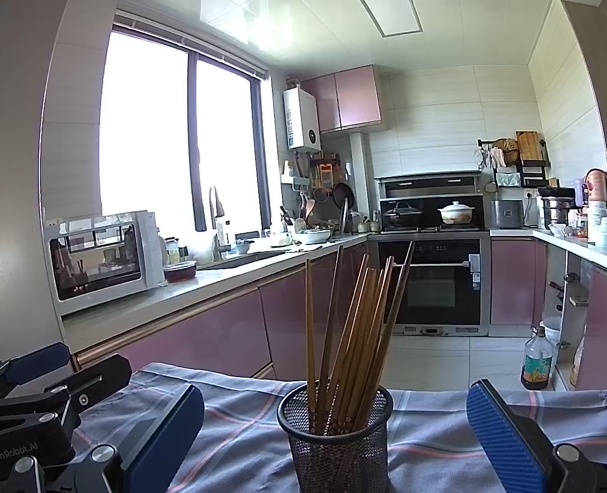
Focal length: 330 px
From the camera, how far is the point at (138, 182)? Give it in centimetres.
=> I'd say 148.8 centimetres.
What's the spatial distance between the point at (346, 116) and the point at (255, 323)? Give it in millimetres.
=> That's roughly 2179 millimetres.
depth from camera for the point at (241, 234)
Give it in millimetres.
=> It's about 2283 millimetres away.
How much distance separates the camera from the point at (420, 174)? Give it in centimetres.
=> Maybe 269.8 centimetres.
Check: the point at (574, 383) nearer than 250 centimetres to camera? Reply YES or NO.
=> YES
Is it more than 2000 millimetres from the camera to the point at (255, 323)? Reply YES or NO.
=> NO
